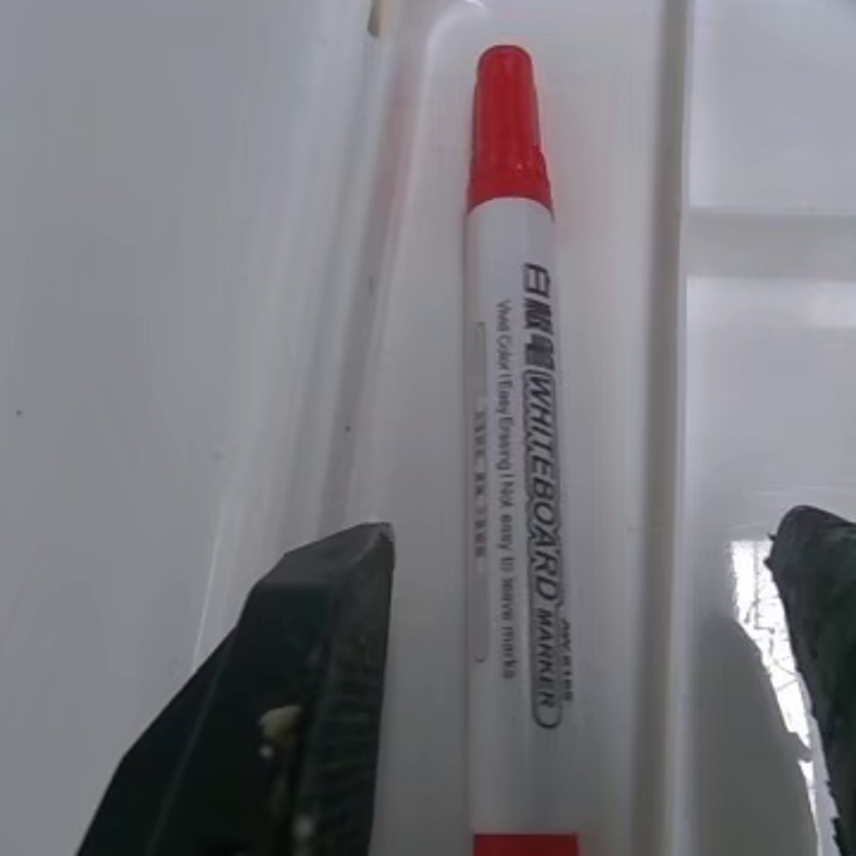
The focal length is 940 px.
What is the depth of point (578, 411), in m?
0.139
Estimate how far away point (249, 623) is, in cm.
7.5
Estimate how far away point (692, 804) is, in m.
0.117
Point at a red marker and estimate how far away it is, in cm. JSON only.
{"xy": [520, 728], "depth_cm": 11.3}
